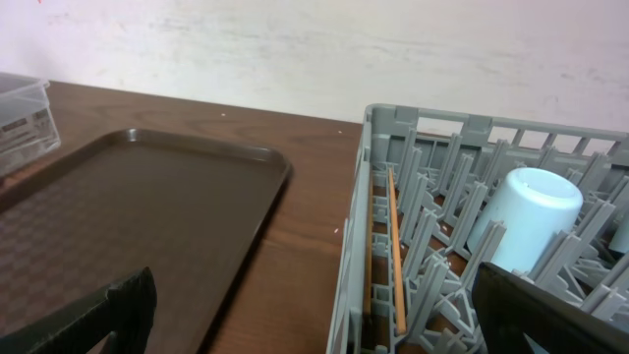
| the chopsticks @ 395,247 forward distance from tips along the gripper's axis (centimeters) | 18.8 |
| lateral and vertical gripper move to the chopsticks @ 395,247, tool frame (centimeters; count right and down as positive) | (8.2, 12.6) |
